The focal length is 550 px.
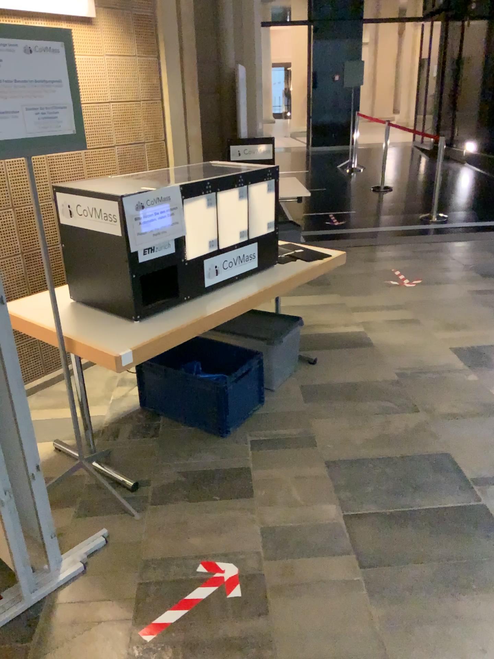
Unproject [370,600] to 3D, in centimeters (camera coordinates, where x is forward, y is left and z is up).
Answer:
(183, -42, -93)

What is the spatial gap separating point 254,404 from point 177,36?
97.3 inches

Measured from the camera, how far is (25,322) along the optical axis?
7.74 ft

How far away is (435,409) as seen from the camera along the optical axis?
2910 millimetres

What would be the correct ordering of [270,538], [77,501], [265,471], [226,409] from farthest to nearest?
[226,409] → [265,471] → [77,501] → [270,538]

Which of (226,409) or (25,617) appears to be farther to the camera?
(226,409)

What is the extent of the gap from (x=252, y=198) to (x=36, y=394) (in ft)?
5.69

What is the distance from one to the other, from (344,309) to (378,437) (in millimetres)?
1771

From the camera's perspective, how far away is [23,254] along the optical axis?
3.00 m

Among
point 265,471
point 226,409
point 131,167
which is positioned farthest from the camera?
point 131,167

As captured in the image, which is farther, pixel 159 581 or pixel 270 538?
pixel 270 538

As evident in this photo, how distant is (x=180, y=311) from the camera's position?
2334 mm

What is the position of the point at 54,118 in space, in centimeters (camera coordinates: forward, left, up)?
(187, 66, 70)

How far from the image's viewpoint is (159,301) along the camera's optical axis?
235cm

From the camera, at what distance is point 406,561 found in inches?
77.6

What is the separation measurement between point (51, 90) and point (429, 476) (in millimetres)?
2135

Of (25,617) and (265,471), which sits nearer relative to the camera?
(25,617)

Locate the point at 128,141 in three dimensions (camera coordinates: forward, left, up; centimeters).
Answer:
(348, 75, 115)

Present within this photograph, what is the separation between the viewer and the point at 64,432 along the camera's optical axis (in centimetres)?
281

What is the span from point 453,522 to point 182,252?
1.56 m

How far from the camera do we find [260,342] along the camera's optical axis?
123 inches

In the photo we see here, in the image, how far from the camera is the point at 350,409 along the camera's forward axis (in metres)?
2.95

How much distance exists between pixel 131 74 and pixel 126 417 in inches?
82.6
